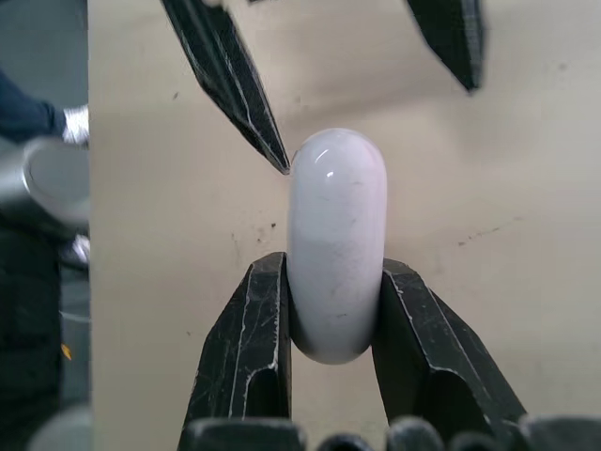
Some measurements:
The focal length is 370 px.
Tell me the width of the white earbud case located at (335,241) in the real world. 20mm
Quick question, how long is the white earbud case located at (335,241)? 49mm
From where this photo was taken, how far away is the white earbud case located at (335,241)? 72mm
